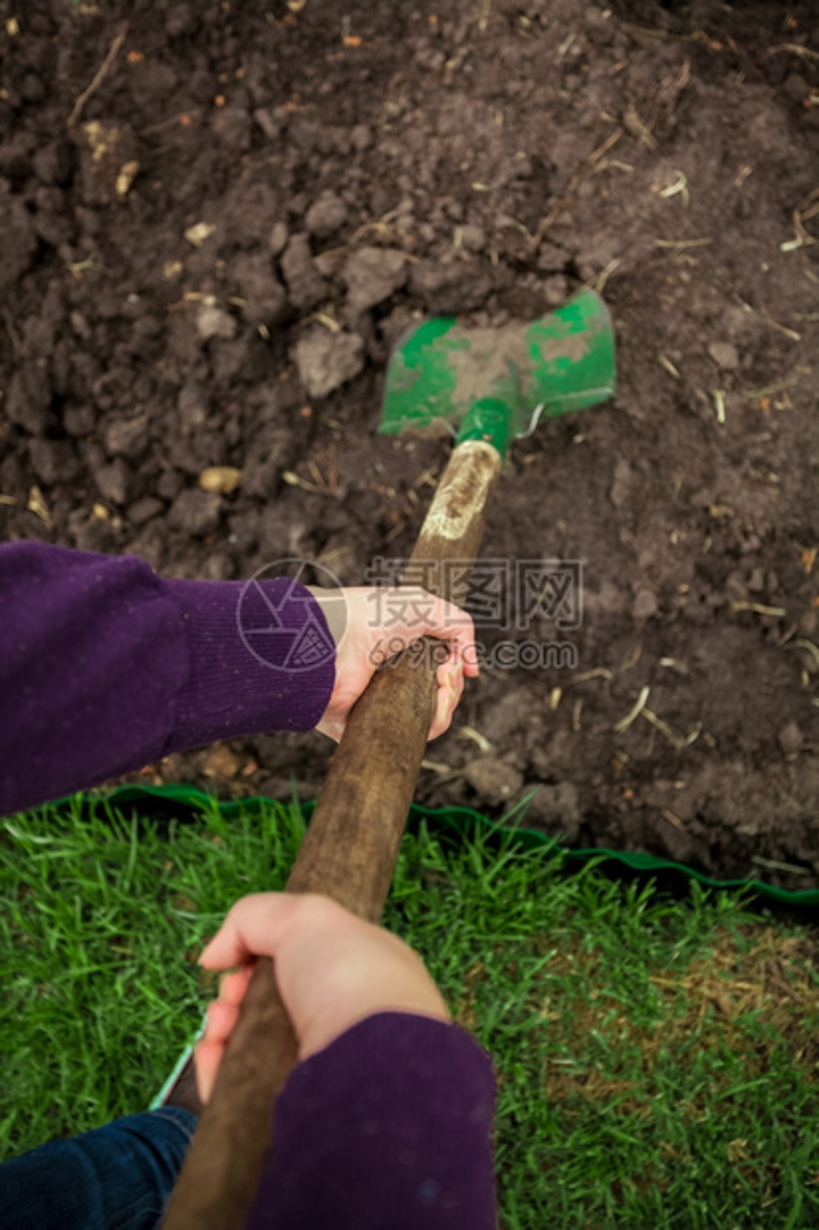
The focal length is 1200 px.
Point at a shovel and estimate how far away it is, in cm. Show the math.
Position in the image: (395, 695)
Edge pixels: (205, 1227), (585, 290)
Span in pixels = √((585 − 205)² + (1227 − 290)²) = 1011 px
True span ≈ 71.2 cm
Depth = focal length × true span ÷ span in pixels = 1200 × 71.2 ÷ 1011 = 84.5 cm
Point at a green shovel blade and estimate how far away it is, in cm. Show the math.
Position in the image: (502, 373)
Edge pixels: (385, 397), (613, 348)
Span in pixels = √((613 − 385)² + (397 − 348)²) = 233 px
True span ≈ 22.9 cm
Depth = focal length × true span ÷ span in pixels = 1200 × 22.9 ÷ 233 = 117.9 cm
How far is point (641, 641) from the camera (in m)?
1.162
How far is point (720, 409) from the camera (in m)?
1.211
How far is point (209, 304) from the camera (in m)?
1.248
